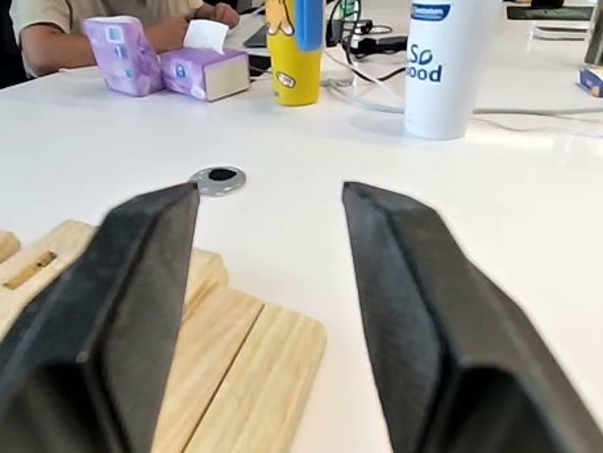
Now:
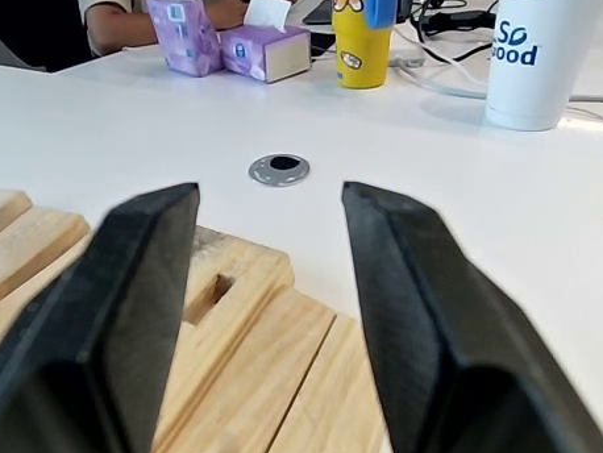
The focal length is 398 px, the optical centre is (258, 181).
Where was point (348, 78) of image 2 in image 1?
[283, 96]
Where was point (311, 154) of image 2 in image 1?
[248, 166]
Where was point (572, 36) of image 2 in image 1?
[468, 55]
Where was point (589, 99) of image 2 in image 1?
[491, 111]
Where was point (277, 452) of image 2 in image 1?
[205, 431]
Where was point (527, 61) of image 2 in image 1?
[434, 78]
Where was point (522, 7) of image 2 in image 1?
[427, 32]
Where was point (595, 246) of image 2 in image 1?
[493, 235]
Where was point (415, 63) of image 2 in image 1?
[345, 83]
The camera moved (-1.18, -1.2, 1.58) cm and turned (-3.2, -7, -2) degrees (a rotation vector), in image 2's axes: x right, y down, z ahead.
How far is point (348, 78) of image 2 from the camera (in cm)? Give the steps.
Same point in image 1: (283, 96)
Lens distortion: small
With the camera's turn undone = (283, 96) rotated by (3.2, 7, 2) degrees = (337, 73)
Disparity in x = 337 - 348 = -11 px
Pixels from centre = 337 - 258 = 79 px
Depth = (focal length * move right - pixels from centre * move ahead) / disparity = (398 * (-1.18) - 79 * 1.58) / (-11) = (-469.64 - 124.82) / (-11) = -594.46 / (-11) = 54.0 cm
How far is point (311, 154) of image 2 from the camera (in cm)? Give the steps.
Same point in image 1: (248, 166)
Lens distortion: small
With the camera's turn undone = (248, 166) rotated by (3.2, 7, 2) degrees = (298, 144)
Disparity in x = 298 - 311 = -13 px
Pixels from centre = 298 - 258 = 40 px
Depth = (focal length * move right - pixels from centre * move ahead) / disparity = (398 * (-1.18) - 40 * 1.58) / (-13) = (-469.64 - 63.2) / (-13) = -532.84 / (-13) = 41.0 cm
